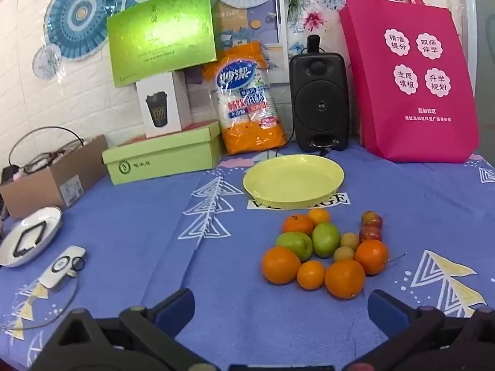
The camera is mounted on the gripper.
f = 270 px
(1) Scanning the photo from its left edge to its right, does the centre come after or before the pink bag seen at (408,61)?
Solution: Before
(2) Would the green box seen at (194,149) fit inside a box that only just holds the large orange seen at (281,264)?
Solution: No
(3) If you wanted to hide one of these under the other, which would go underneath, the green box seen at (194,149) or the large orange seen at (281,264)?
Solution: The large orange
